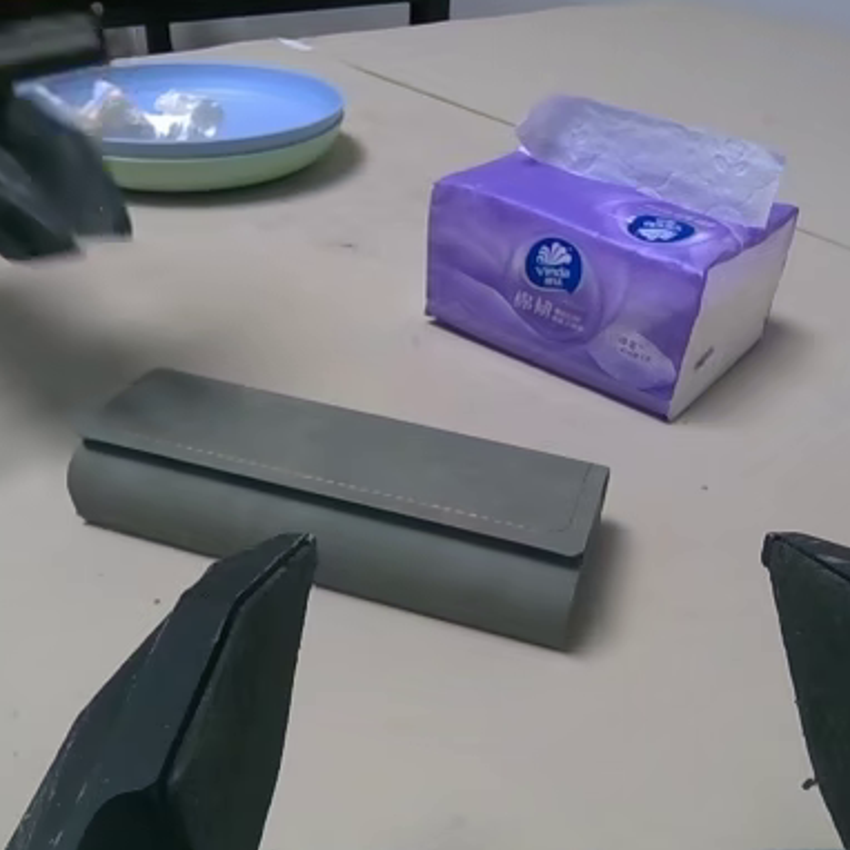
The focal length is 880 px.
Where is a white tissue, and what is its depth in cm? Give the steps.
Pixel: (713, 174)
Endpoints: (639, 190), (659, 119)
Apparent size = √((659 - 639)² + (190 - 119)²) = 74 px
True size ≈ 2.7 cm
Distance from the camera = focal length · true size / apparent size = 880 · 2.7 / 74 = 32.1 cm
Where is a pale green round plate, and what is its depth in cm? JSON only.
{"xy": [232, 170], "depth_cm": 47.5}
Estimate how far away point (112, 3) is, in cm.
113.0
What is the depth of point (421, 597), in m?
0.242
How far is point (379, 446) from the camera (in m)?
0.259
